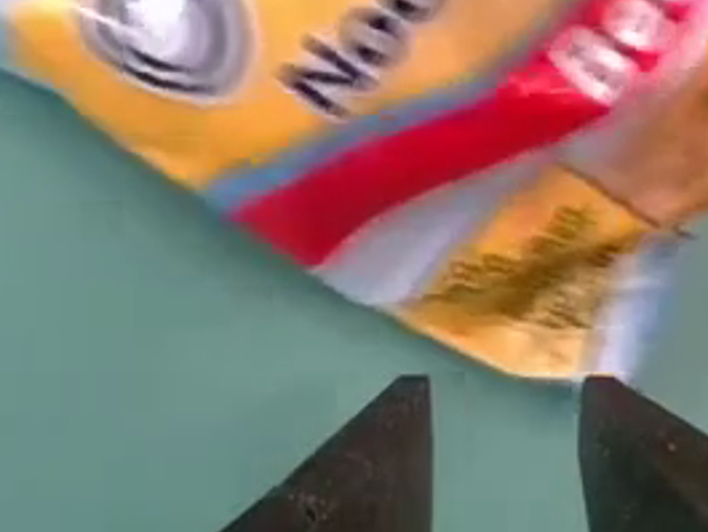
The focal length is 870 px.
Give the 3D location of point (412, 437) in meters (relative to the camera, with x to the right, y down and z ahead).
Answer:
(0.006, 0.017, 0.087)

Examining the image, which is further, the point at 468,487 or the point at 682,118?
the point at 468,487

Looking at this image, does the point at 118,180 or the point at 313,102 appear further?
the point at 118,180

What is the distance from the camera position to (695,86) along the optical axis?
0.371 feet

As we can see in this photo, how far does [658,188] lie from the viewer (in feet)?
0.399

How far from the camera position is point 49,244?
0.132m

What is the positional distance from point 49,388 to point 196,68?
51 mm

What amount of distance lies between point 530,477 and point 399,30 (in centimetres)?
7.5

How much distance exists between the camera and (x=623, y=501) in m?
0.086

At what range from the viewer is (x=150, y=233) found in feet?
0.443

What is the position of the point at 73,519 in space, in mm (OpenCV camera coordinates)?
(-39, 36, 126)

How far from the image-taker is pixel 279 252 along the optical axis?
13.9cm

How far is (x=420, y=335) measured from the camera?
14.1cm

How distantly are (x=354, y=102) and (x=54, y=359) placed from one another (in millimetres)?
58

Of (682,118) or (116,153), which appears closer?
(682,118)

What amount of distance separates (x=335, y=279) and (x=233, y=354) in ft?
0.065

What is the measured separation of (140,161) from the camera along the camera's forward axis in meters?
0.136

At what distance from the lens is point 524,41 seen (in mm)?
111

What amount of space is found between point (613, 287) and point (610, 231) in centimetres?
1.4

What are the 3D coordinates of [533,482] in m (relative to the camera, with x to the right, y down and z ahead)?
(0.030, 0.036, 0.141)
